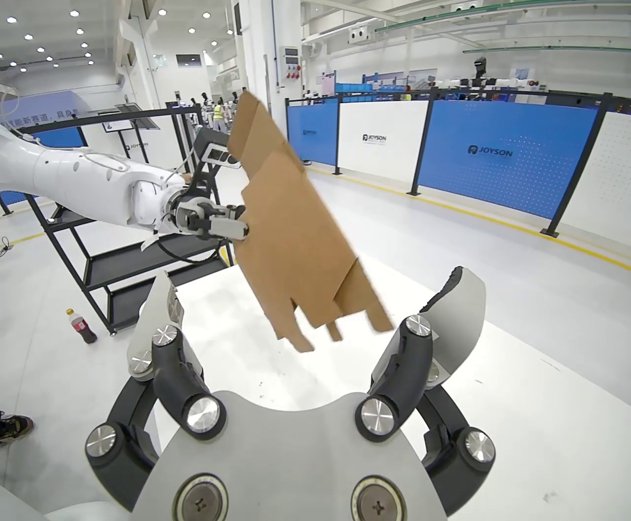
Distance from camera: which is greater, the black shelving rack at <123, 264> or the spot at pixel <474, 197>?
the spot at pixel <474, 197>
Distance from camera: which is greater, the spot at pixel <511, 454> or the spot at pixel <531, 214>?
the spot at pixel <531, 214>
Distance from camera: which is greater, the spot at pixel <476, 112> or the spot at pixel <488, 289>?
the spot at pixel <476, 112>
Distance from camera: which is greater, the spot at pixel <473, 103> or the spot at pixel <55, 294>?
the spot at pixel <473, 103>
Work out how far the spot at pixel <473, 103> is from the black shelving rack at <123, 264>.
3.19 meters
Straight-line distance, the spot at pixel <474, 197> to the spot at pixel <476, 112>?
0.86 meters
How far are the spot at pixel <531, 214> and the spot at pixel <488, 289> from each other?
1.37 meters
